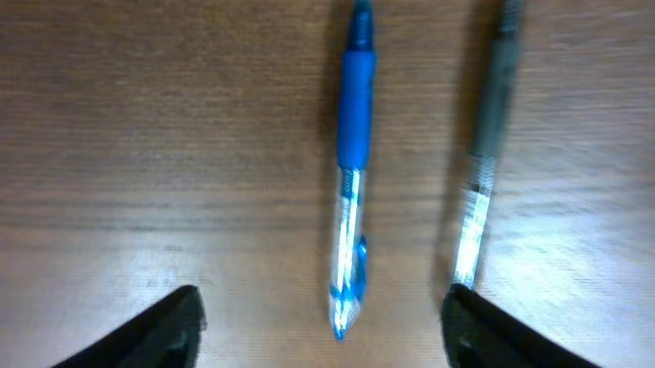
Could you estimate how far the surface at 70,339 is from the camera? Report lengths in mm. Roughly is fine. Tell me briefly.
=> The depth of the surface at 70,339 is 168 millimeters.
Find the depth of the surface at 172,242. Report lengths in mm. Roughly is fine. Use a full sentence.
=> The camera sees the surface at 172,242 at a depth of 146 millimeters.
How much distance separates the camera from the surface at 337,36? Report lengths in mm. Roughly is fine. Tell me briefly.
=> The depth of the surface at 337,36 is 114 millimeters.
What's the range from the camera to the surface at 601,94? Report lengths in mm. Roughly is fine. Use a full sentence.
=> The distance between the lens and the surface at 601,94 is 121 millimeters.
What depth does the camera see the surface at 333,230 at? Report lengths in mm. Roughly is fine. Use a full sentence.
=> The camera is separated from the surface at 333,230 by 143 millimeters.
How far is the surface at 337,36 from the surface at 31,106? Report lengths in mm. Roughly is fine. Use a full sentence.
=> The segment joining the surface at 337,36 and the surface at 31,106 has a length of 117 millimeters.
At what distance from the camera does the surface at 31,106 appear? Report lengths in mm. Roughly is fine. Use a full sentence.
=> From where the picture was taken, the surface at 31,106 is about 124 millimeters away.
